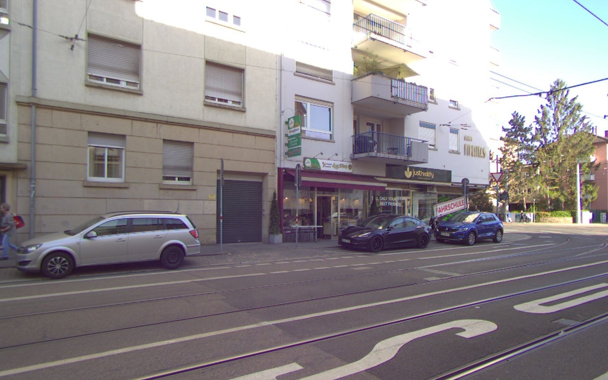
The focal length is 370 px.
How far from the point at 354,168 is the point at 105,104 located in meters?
11.8

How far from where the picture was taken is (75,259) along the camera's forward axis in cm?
878

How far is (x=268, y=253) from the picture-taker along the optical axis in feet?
42.1

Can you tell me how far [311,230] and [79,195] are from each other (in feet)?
32.0

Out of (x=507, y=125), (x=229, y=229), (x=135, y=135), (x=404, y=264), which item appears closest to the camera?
(x=404, y=264)

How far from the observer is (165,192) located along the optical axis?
45.4ft

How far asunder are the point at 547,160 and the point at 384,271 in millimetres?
69528

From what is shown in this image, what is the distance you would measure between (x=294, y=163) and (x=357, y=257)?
505cm

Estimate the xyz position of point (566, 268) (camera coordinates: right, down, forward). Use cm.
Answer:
(650, 187, 941)

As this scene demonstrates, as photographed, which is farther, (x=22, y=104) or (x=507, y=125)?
(x=507, y=125)

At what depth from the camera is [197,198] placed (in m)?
14.5

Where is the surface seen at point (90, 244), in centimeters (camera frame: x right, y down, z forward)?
(-524, 130, 896)

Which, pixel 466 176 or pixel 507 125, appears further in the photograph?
pixel 507 125

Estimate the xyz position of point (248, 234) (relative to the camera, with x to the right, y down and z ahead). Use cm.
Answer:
(-245, 187, 1617)

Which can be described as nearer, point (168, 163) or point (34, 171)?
point (34, 171)

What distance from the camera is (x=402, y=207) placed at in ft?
76.3

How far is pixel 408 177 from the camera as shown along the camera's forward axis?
22006 mm

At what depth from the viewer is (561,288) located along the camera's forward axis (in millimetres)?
7128

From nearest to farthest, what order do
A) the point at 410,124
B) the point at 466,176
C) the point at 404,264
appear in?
the point at 404,264, the point at 410,124, the point at 466,176

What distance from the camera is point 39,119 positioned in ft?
38.1

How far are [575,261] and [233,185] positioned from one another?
1202cm

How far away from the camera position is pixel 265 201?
16.4 m

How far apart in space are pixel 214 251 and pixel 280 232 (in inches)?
167
